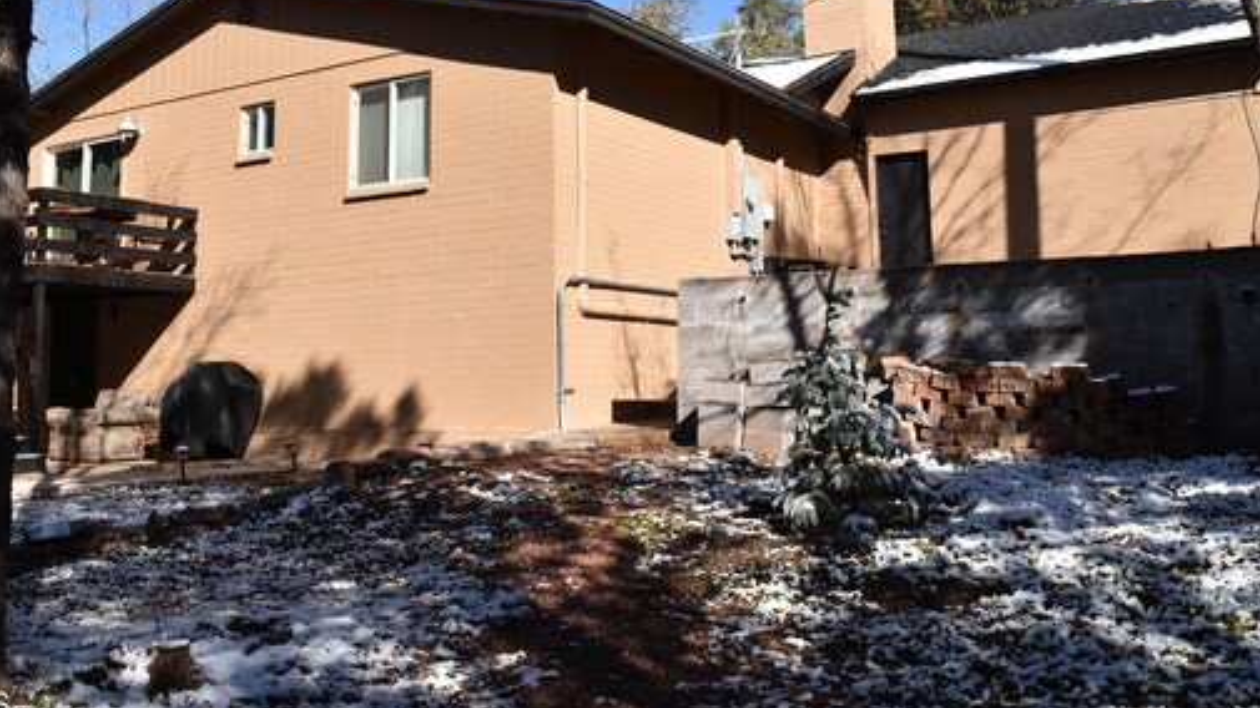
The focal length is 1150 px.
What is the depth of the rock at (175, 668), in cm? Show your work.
Endpoints: (169, 640), (168, 695)
Actual size ≈ 20.7 cm
Apparent size = √((169 − 168)² + (695 − 640)²) = 55 px
Depth = focal length × actual size ÷ apparent size = 1150 × 20.7 ÷ 55 = 432.8 cm
